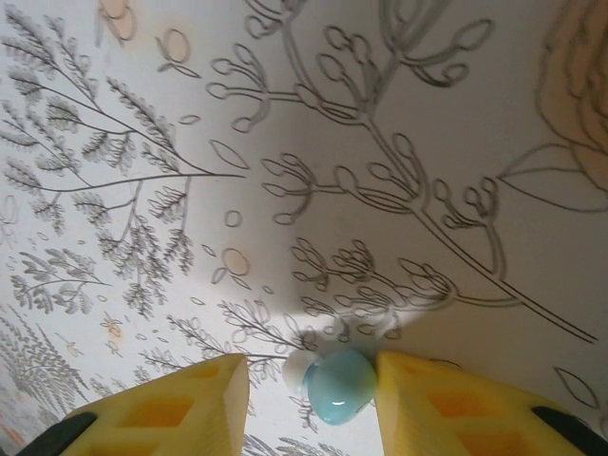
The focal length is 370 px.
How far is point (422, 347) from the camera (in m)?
0.085
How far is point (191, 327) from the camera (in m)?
0.130
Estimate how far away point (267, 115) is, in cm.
7.8
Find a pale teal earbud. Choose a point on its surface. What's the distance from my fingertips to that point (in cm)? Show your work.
Where the fingertips would meet: at (311, 369), depth: about 9.3 cm
Pale teal earbud: at (338, 384), depth: about 8.8 cm
Forward = object depth - fingertip depth = 8.8 - 9.3 = -0.5 cm
Right of the fingertips: about 0.6 cm
Down from the fingertips: about 0.2 cm
Distance = sqrt(forward^2 + right^2 + down^2) = sqrt((-0.5)^2 + 0.6^2 + 0.2^2) = 0.8 cm
